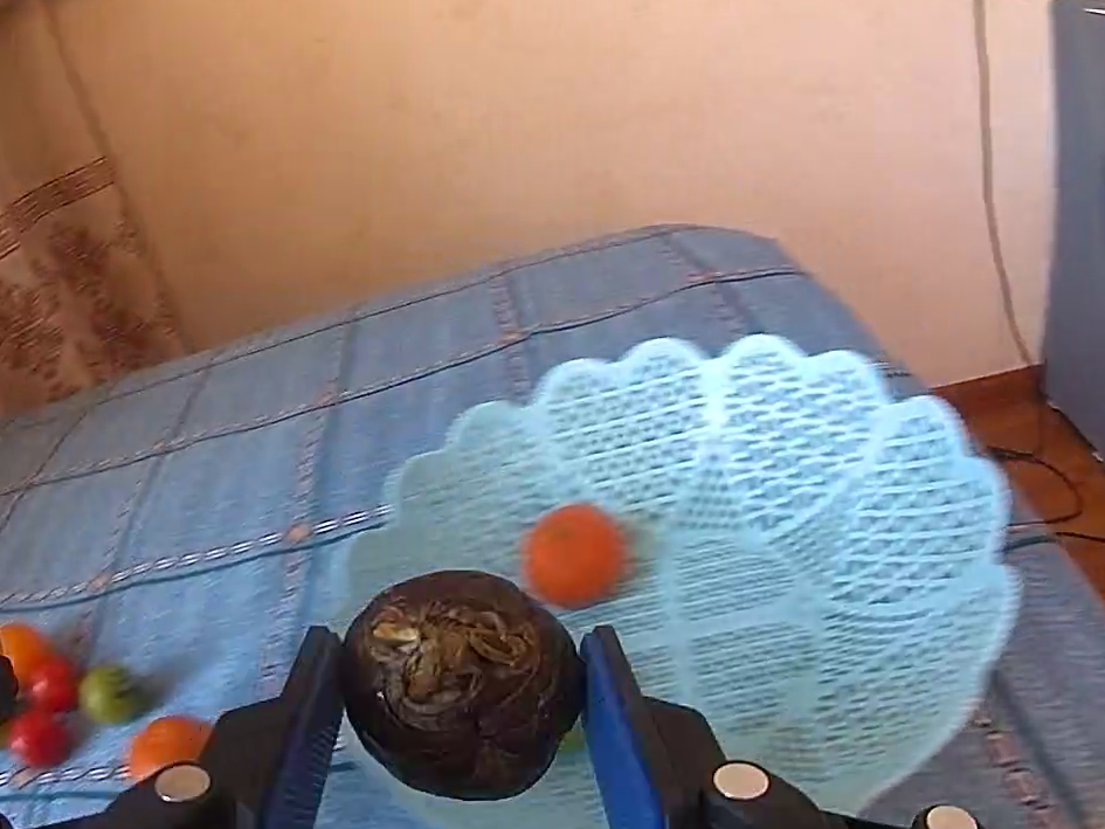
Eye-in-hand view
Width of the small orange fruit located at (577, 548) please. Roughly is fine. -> 38 millimeters.
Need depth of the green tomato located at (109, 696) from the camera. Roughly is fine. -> 273 millimeters.
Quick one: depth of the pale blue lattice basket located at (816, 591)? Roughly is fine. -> 230 millimeters.
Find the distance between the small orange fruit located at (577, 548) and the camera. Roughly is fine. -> 252 millimeters.
